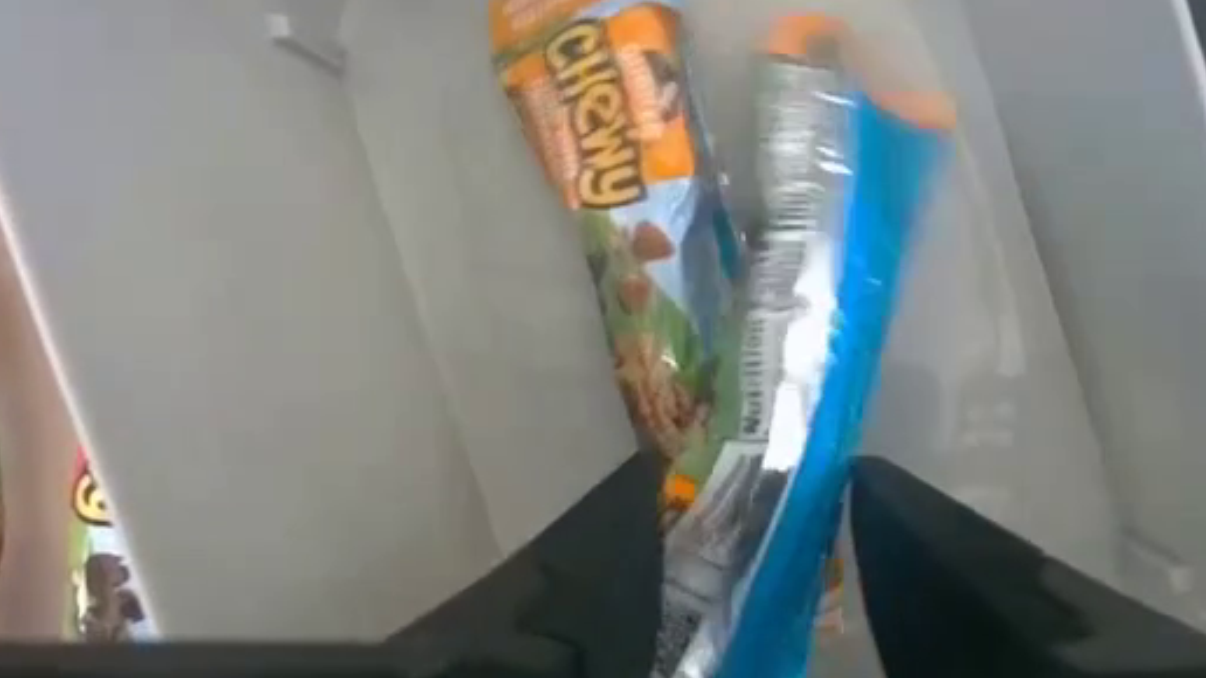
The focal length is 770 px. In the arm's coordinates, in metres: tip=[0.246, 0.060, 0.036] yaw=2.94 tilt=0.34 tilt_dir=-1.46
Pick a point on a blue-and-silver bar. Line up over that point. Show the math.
Blue-and-silver bar: pixel (800, 386)
Where the gripper would land: (764, 492)
Gap right in the image ≈ 0.005 m
Gap up in the image ≈ 0.015 m
Image right, in the arm's axes = (cos(yaw), sin(yaw)) = (cos(2.94), sin(2.94)) = (-0.980, 0.200)
Image up, in the arm's axes = (-sin(yaw), cos(yaw)) = (-0.200, -0.980)
Move = gap right × image right + gap up × image up = 0.005 × (-0.980, 0.200) + 0.015 × (-0.200, -0.980) = (-0.008, -0.014) m
Target = tip + move = (0.246, 0.060) + (-0.008, -0.014) = (0.238, 0.046) m
Length of the move = √((-0.008)² + (-0.014)²) = 0.016 m
Already lined up (within 0.02 m)? 0.016 < 0.02, so yes
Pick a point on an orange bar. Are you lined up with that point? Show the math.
Orange bar: pixel (613, 199)
Where the gripper would land: (764, 492)
Gap right in the image ≈ -0.026 m
Gap up in the image ≈ 0.046 m
Image right, in the arm's axes = (cos(yaw), sin(yaw)) = (cos(2.94), sin(2.94)) = (-0.980, 0.200)
Image up, in the arm's axes = (-sin(yaw), cos(yaw)) = (-0.200, -0.980)
Move = gap right × image right + gap up × image up = -0.026 × (-0.980, 0.200) + 0.046 × (-0.200, -0.980) = (0.016, -0.050) m
Target = tip + move = (0.246, 0.060) + (0.016, -0.050) = (0.262, 0.010) m
Length of the move = √(0.016² + (-0.050)²) = 0.052 m
Lined up (within 0.02 m)? 0.052 ≥ 0.02, so no
